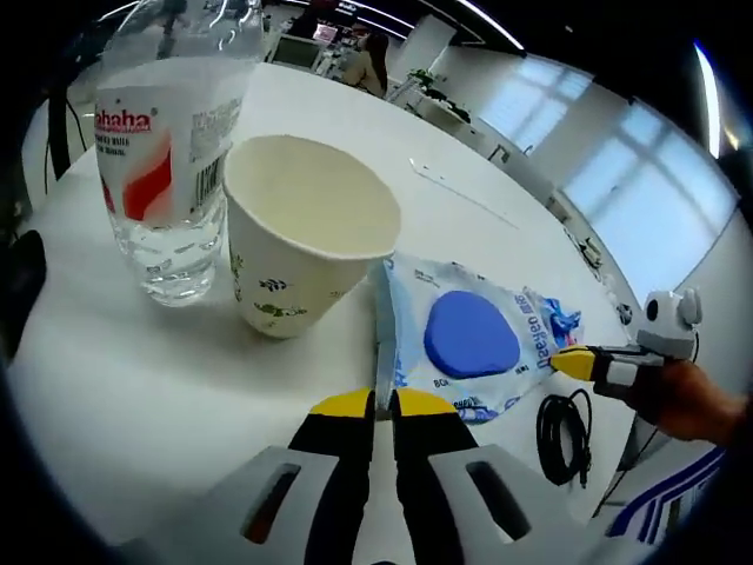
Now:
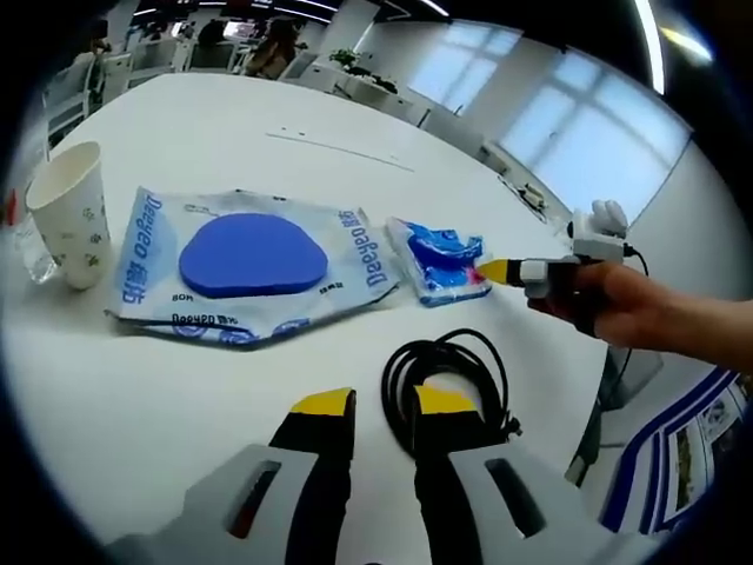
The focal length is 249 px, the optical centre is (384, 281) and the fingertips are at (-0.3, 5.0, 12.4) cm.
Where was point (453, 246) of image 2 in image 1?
[564, 319]
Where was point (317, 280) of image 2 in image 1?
[515, 363]
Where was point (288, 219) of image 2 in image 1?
[490, 301]
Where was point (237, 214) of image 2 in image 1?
[457, 291]
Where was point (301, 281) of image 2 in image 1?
[510, 365]
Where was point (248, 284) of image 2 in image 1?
[484, 367]
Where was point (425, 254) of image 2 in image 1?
[555, 328]
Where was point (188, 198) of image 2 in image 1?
[414, 261]
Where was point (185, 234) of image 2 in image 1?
[422, 308]
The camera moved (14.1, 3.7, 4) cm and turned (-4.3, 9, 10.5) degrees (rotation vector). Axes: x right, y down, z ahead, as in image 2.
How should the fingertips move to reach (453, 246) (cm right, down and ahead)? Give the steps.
Match in image 1: (564, 319)
Lens distortion: too large to triangulate
Depth ≈ 26.5 cm
Right of the camera ≈ 7.6 cm
Down from the camera ≈ -3.8 cm
Offset = (right, down, depth) - fingertips = (7.6, -3.8, 26.5) - (-0.3, 5.0, 12.4) = (7.9, -8.8, 14.1) cm
Between the fingers? no
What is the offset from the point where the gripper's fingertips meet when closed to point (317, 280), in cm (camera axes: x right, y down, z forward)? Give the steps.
Match in image 1: (515, 363)
Lens distortion: too large to triangulate
Depth ≈ 17.1 cm
Right of the camera = (x - centre x) · depth / focal length = (317 - 384) · 17.1 / 249 = -4.6 cm
Down from the camera = (y - centre y) · depth / focal length = (280 - 281) · 17.1 / 249 = -0.1 cm
Offset = (right, down, depth) - fingertips = (-4.6, -0.1, 17.1) - (-0.3, 5.0, 12.4) = (-4.3, -5.1, 4.7) cm
Between the fingers? no
